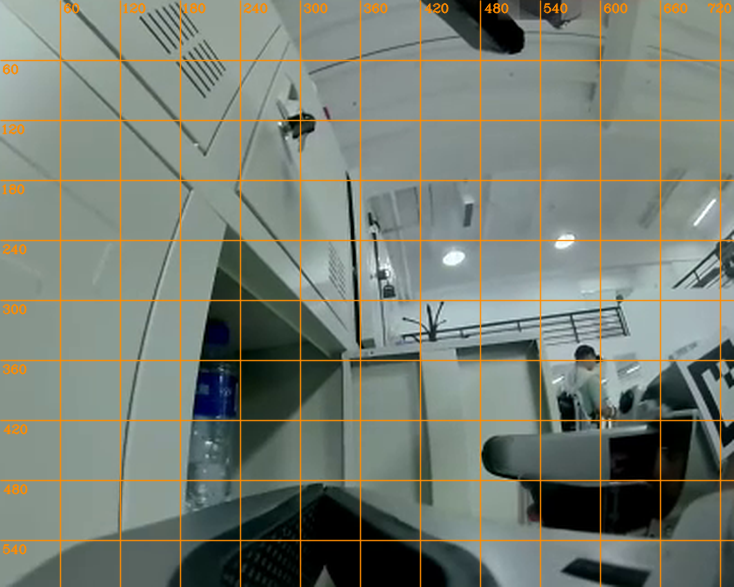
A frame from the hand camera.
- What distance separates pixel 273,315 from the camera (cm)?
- The camera is 30.9 centimetres from pixel 273,315.
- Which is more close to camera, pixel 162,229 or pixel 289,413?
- Pixel 162,229 is closer.
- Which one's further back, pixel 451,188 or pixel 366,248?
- I'd go with pixel 451,188.
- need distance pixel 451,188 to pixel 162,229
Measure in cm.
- About 434.5 centimetres.
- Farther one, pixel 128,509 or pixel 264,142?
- Pixel 264,142 lies farther out.
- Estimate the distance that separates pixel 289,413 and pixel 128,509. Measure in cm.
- My estimate is 31.2 centimetres.
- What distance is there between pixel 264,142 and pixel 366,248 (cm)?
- I get 32.0 centimetres.
